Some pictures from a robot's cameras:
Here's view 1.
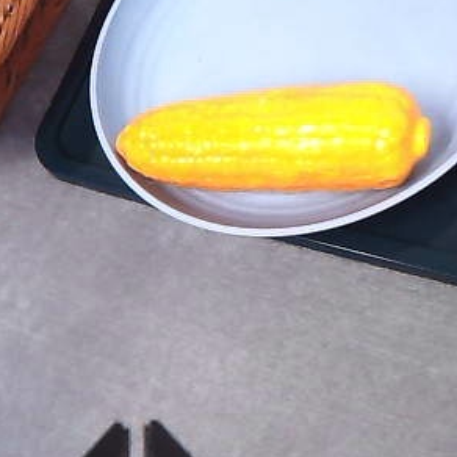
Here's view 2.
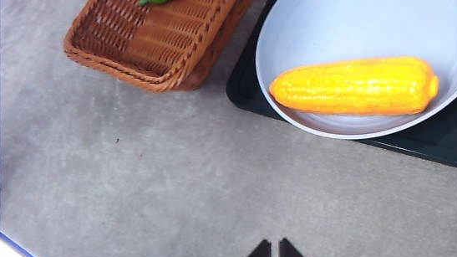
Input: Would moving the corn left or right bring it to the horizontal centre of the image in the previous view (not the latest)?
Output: Left
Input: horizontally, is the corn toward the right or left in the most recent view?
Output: Right
